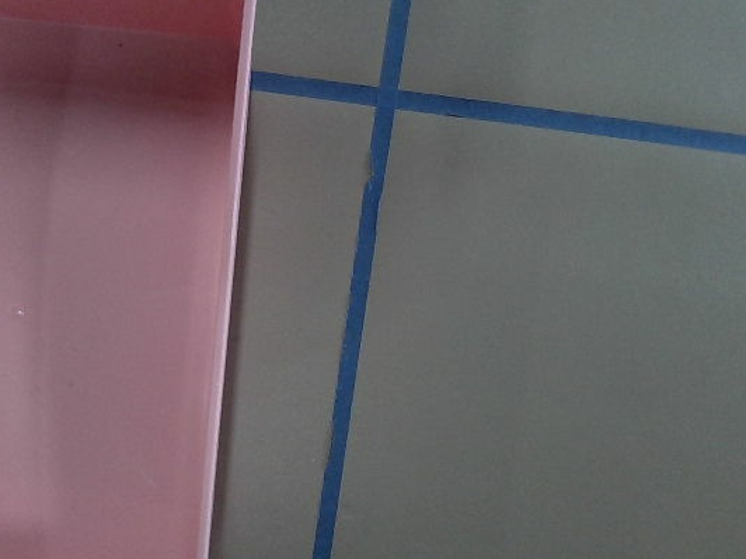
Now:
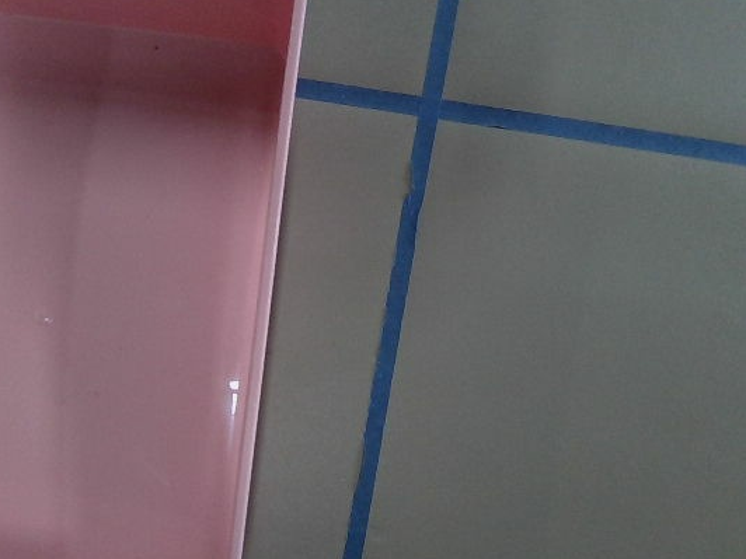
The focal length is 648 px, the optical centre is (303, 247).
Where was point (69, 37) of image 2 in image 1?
[34, 36]
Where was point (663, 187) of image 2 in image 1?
[612, 169]
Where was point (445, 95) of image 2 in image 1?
[401, 86]
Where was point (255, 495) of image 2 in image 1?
[229, 477]
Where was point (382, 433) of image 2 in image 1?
[349, 414]
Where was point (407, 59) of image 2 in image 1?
[363, 51]
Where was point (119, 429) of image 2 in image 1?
[94, 417]
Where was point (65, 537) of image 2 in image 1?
[44, 524]
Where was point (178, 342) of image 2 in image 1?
[149, 331]
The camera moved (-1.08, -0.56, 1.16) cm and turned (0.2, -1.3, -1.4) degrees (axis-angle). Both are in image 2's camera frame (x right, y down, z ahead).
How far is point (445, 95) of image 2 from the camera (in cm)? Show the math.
Match in image 1: (401, 86)
Lens distortion: small
With the camera's turn undone = (401, 86) rotated by (-0.2, 1.3, 1.4) degrees = (420, 90)
Shift in x = 420 - 445 = -25 px
Pixels from centre = 420 - 303 = 117 px
Depth = (focal length × move right - pixels from centre × move ahead) / shift = (648 × (-1.08) - 117 × 1.16) / (-25) = (-699.84 - 135.72) / (-25) = -835.56 / (-25) = 33.4 cm
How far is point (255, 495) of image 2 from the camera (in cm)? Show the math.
Match in image 1: (229, 477)
Lens distortion: small
With the camera's turn undone = (229, 477) rotated by (-0.2, 1.3, 1.4) degrees = (238, 477)
Shift in y = 477 - 495 = -18 px
Pixels from centre = 477 - 247 = 230 px
Depth = (focal length × move down - pixels from centre × move ahead) / shift = (648 × (-0.56) - 230 × 1.16) / (-18) = (-362.88 - 266.8) / (-18) = -629.68 / (-18) = 35.0 cm
